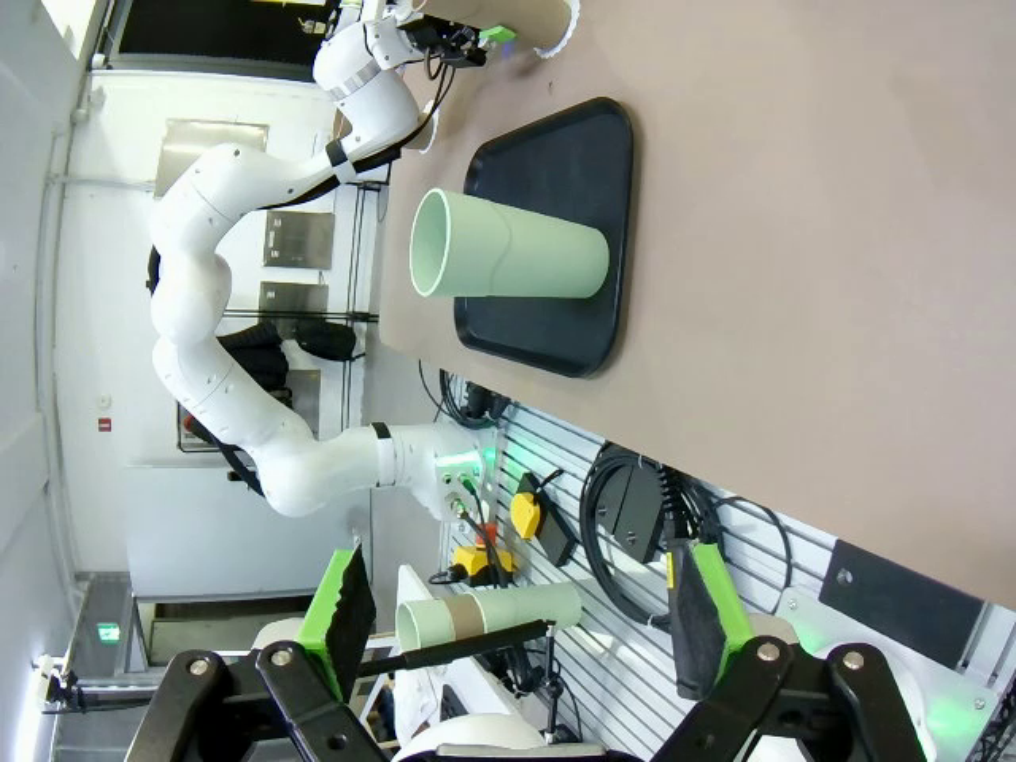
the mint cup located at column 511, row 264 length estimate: 17 cm
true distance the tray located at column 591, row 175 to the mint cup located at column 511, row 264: 15 cm
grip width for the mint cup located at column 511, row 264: 8 cm
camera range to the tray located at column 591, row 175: 51 cm
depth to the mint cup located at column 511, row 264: 45 cm
